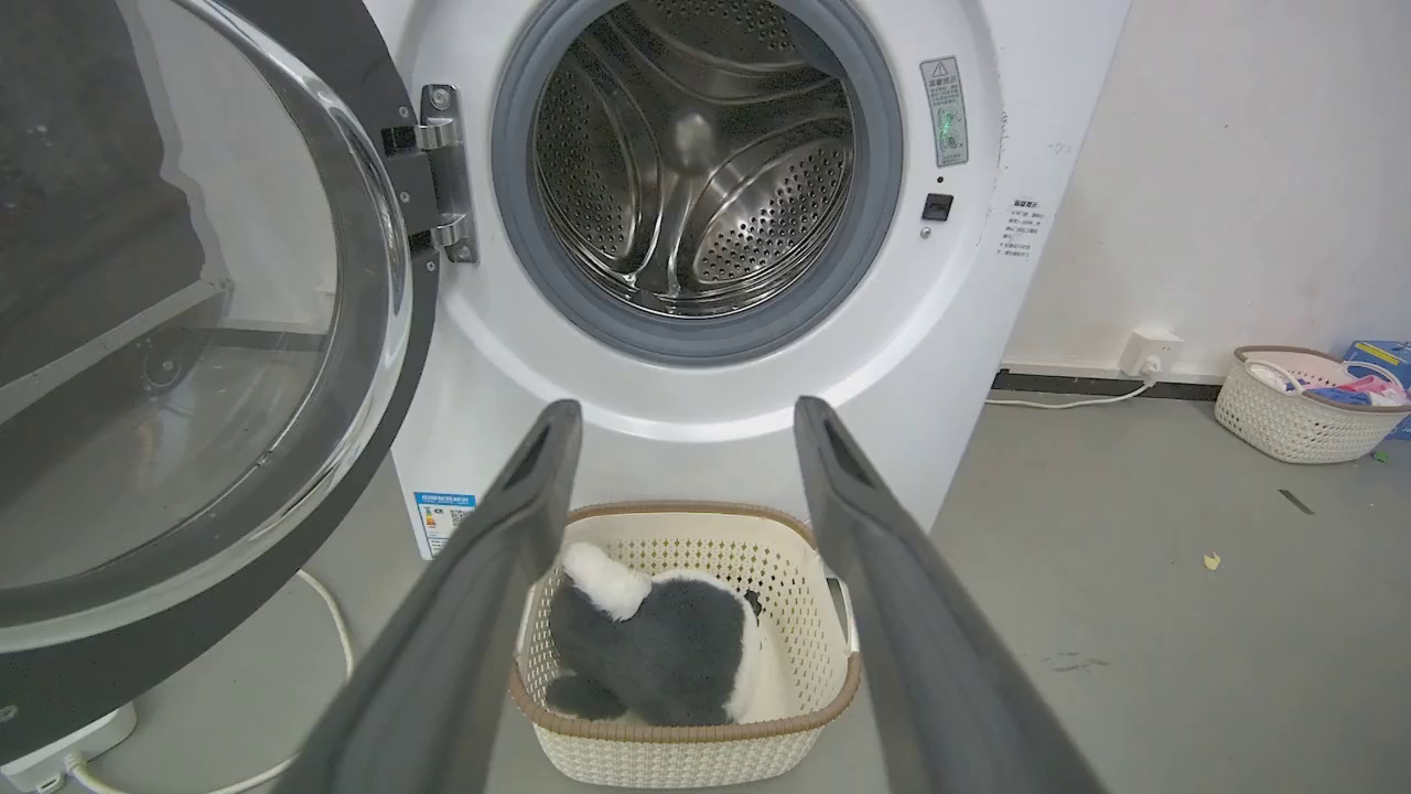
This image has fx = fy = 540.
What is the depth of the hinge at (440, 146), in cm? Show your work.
True size ≈ 13.9 cm
Endpoints: (433, 83), (455, 262)
Size in pixels = sqrt((455 - 433)^2 + (262 - 83)^2) = 180 px
Depth = focal length * true size / size in pixels = 540 * 13.9 / 180 = 41.7 cm
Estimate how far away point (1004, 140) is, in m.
0.405
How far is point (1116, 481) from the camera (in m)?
0.912
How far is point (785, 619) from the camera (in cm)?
57.9
